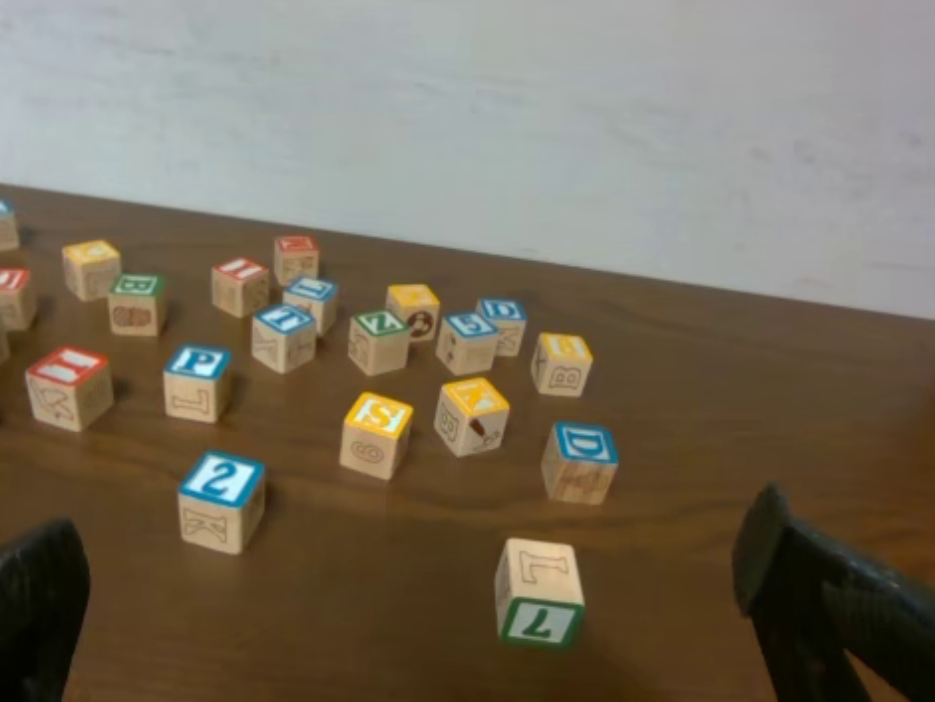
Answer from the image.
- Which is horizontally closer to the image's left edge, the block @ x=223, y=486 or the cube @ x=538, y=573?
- the block
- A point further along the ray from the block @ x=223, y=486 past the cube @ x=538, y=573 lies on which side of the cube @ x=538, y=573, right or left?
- right
